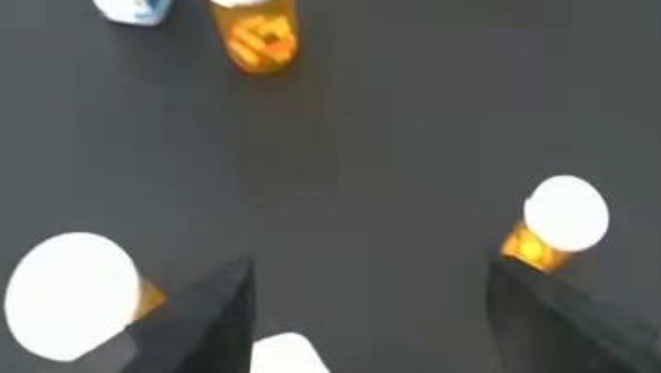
the orange bottle distance along gripper axis = 3.4 inches
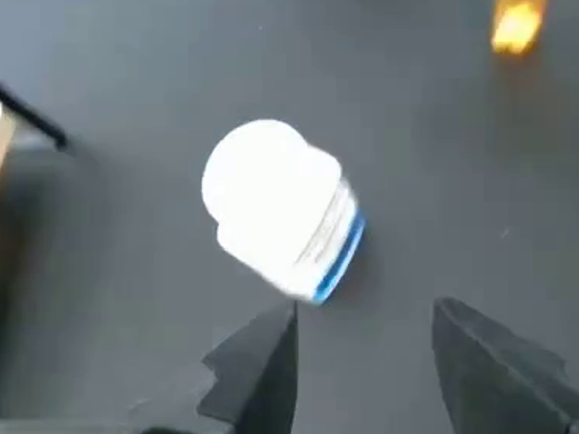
the blue label near (341,259) distance along gripper axis = 4.4 inches
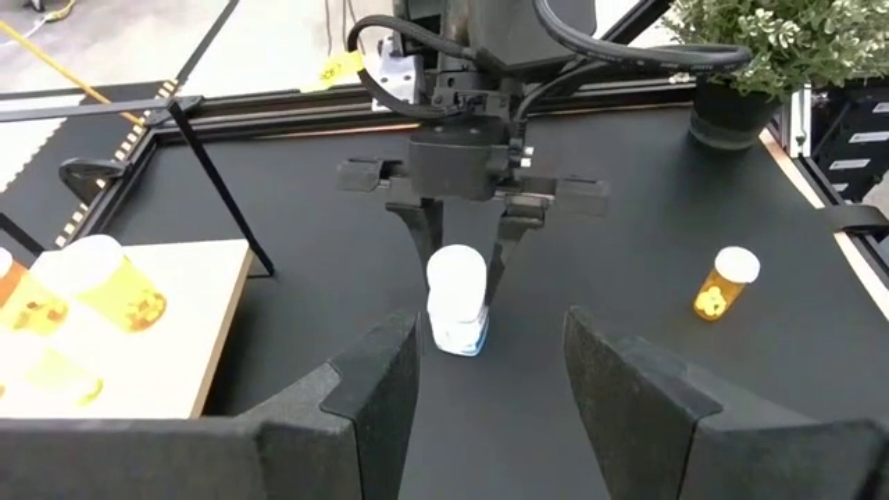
the orange bottle near (724,282) distance along gripper axis = 7.8 inches
